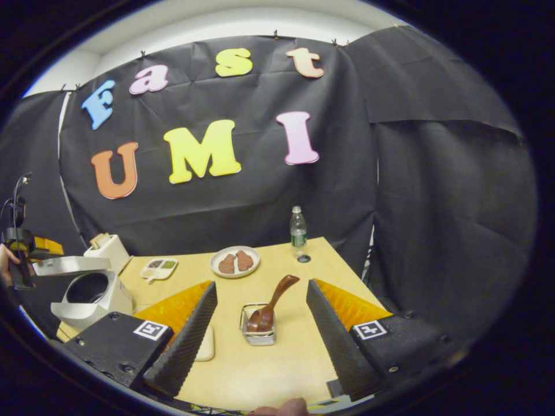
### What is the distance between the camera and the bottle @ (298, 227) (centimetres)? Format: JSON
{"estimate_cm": 68.0}

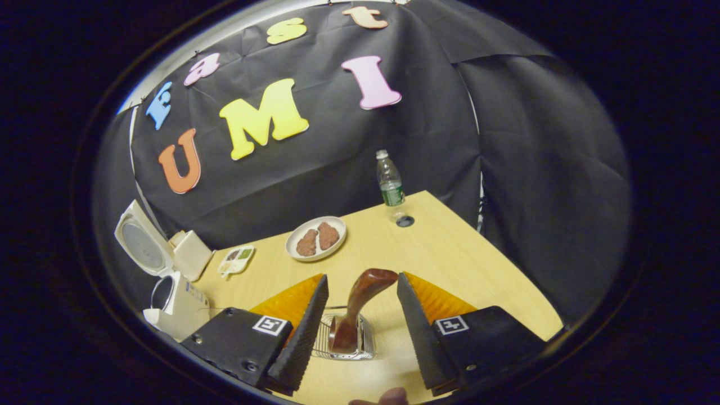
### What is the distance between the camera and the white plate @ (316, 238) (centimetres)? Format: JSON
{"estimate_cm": 54.2}

